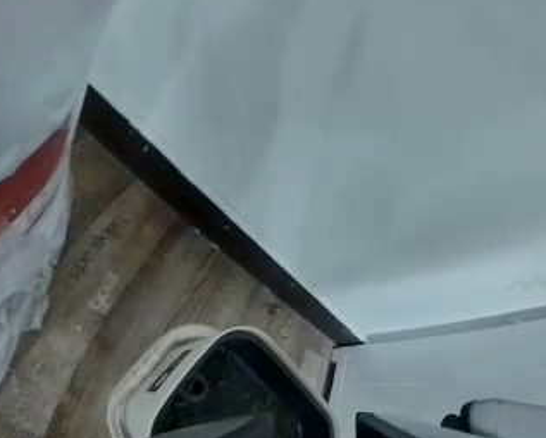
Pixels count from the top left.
[request] How far does the camera sit from the point at (300, 364)?
[reply] 49.1 cm
[request] Estimate how far from the lens the point at (343, 383) is.
[reply] 49.5 cm
[request] Quick one: the point at (383, 383) or the point at (398, 261), which is farther out from the camera?
[reply] the point at (383, 383)
